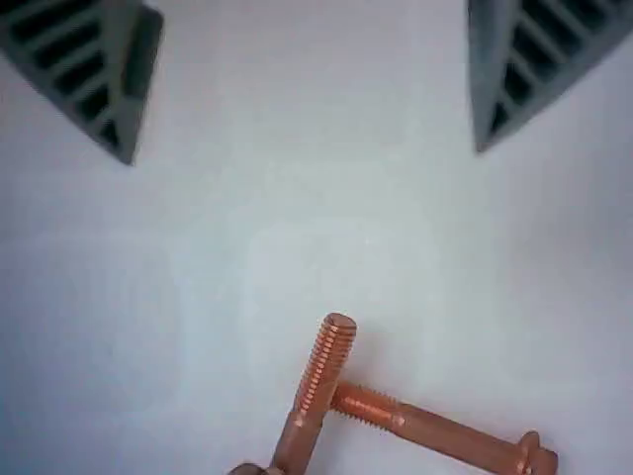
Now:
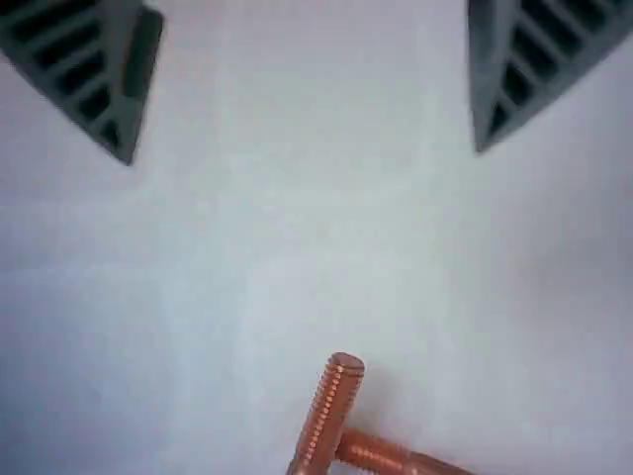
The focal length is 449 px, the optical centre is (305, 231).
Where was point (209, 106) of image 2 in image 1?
[220, 133]
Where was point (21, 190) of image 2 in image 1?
[45, 209]
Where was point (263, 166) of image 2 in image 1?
[269, 188]
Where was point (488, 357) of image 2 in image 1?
[480, 368]
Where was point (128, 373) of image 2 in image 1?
[139, 382]
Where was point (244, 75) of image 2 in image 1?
[253, 106]
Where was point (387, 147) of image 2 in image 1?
[383, 171]
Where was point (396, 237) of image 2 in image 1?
[392, 254]
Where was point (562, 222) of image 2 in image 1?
[547, 240]
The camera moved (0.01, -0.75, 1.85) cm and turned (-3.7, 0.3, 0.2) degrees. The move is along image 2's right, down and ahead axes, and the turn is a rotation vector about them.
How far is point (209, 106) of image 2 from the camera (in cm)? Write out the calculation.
In image 1: (220, 133)
Lens distortion: small
Corrected for the turn = (220, 133) rotated by (3.7, -0.3, -0.2) degrees = (216, 102)
Parallax in x = 216 - 209 = 7 px, too small to triangulate
Depth by eye ~ 25.3 cm
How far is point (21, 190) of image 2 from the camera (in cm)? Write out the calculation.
In image 1: (45, 209)
Lens distortion: small
Corrected for the turn = (45, 209) rotated by (3.7, -0.3, -0.2) degrees = (40, 181)
Parallax in x = 40 - 21 = 19 px
Pixels from centre = 40 - 305 = -265 px
Depth = (focal length * move right - pixels from centre * move ahead) / parallax = (449 * 0.01 - (-265) * 1.85) / 19 = (4.49 - (-490.25)) / 19 = 494.74 / 19 = 26.0 cm
